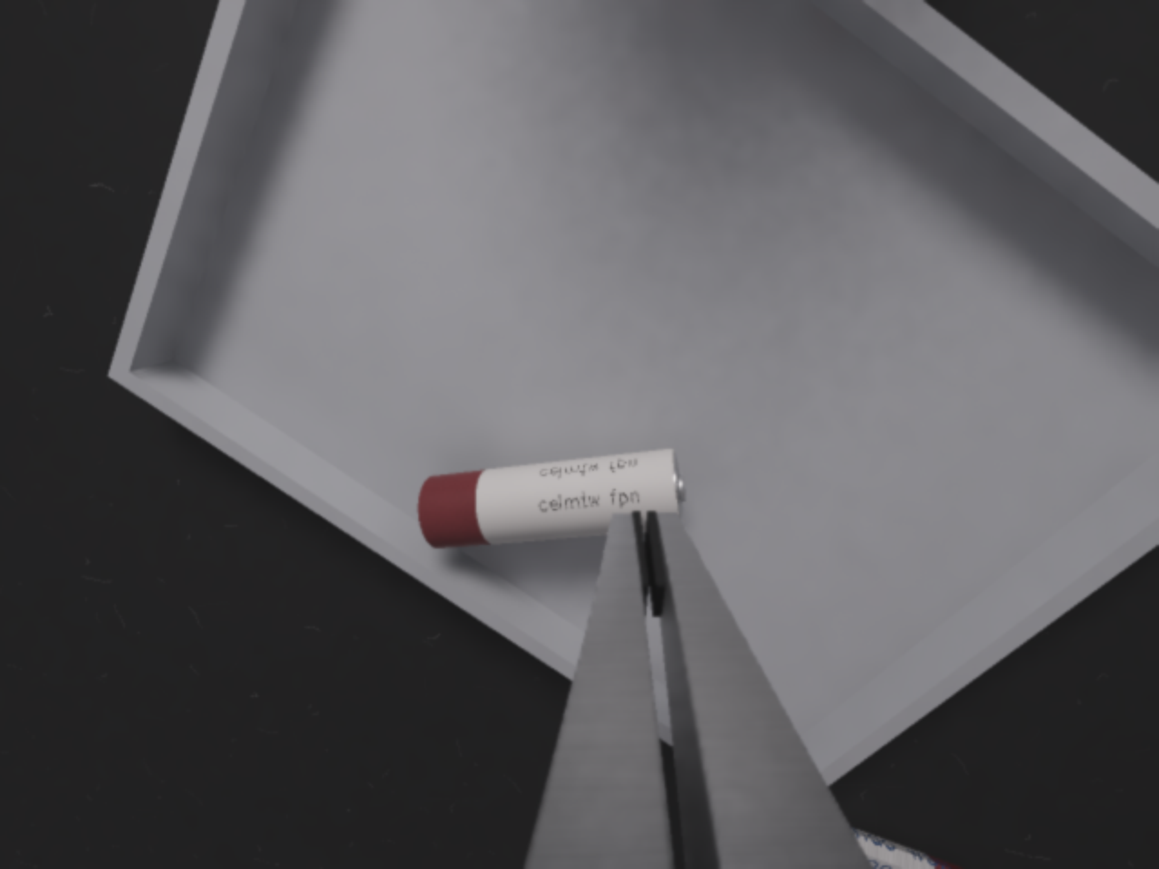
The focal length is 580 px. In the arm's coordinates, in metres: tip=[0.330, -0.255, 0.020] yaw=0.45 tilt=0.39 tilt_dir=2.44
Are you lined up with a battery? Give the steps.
Battery: at (547, 498)
Spot straight below the gripper: (656, 427)
Error right in the picture ≈ -0.026 m
Error up in the picture ≈ -0.013 m
Picture right, in the arm's axes = (cos(yaw), sin(yaw)) = (cos(0.45), sin(0.45)) = (0.900, 0.435)
Picture up, in the arm's axes = (-sin(yaw), cos(yaw)) = (-0.435, 0.900)
Move = error right · picture right + error up · picture up = -0.026 · (0.900, 0.435) + (-0.013) · (-0.435, 0.900) = (-0.018, -0.023) m
Goal = tip + move = (0.330, -0.255) + (-0.018, -0.023) = (0.312, -0.278) m
Length of the move = √((-0.018)² + (-0.023)²) = 0.029 m
Lined up (within 0.02 m)? 0.029 ≥ 0.02, so no
